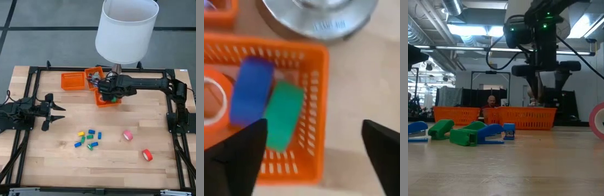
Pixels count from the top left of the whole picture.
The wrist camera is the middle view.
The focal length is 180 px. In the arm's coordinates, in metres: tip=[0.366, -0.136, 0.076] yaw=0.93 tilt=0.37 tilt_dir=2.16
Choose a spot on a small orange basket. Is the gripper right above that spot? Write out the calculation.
Small orange basket: at (314, 93)
Spot straight below the gripper: (300, 115)
Error right in the image ≈ 0.008 m
Error up in the image ≈ 0.022 m
Image right, in the arm's axes = (cos(yaw), sin(yaw)) = (cos(0.93), sin(0.93)) = (0.598, 0.802)
Image up, in the arm's axes = (-sin(yaw), cos(yaw)) = (-0.802, 0.598)
Move = error right × image right + error up × image up = 0.008 × (0.598, 0.802) + 0.022 × (-0.802, 0.598) = (-0.013, 0.020) m
Goal = tip + move = (0.366, -0.136) + (-0.013, 0.020) = (0.353, -0.116) m
Length of the move = √((-0.013)² + 0.020²) = 0.024 m
Lined up (within 0.02 m)? 0.024 ≥ 0.02, so no
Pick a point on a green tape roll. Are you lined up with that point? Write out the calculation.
Green tape roll: at (284, 114)
Spot straight below the gripper: (300, 115)
Error right in the image ≈ -0.018 m
Error up in the image ≈ 0.006 m
Image right, in the arm's axes = (cos(yaw), sin(yaw)) = (cos(0.93), sin(0.93)) = (0.598, 0.802)
Image up, in the arm's axes = (-sin(yaw), cos(yaw)) = (-0.802, 0.598)
Move = error right × image right + error up × image up = -0.018 × (0.598, 0.802) + 0.006 × (-0.802, 0.598) = (-0.016, -0.011) m
Goal = tip + move = (0.366, -0.136) + (-0.016, -0.011) = (0.350, -0.147) m
Length of the move = √((-0.016)² + (-0.011)²) = 0.019 m
Lined up (within 0.02 m)? 0.019 < 0.02, so yes
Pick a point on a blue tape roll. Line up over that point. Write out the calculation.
Blue tape roll: at (251, 89)
Spot straight below the gripper: (300, 115)
Error right in the image ≈ -0.043 m
Error up in the image ≈ 0.024 m
Image right, in the arm's axes = (cos(yaw), sin(yaw)) = (cos(0.93), sin(0.93)) = (0.598, 0.802)
Image up, in the arm's axes = (-sin(yaw), cos(yaw)) = (-0.802, 0.598)
Move = error right × image right + error up × image up = -0.043 × (0.598, 0.802) + 0.024 × (-0.802, 0.598) = (-0.045, -0.020) m
Goal = tip + move = (0.366, -0.136) + (-0.045, -0.020) = (0.321, -0.156) m
Length of the move = √((-0.045)² + (-0.020)²) = 0.049 m
Lined up already (within 0.02 m)? 0.049 ≥ 0.02, so no
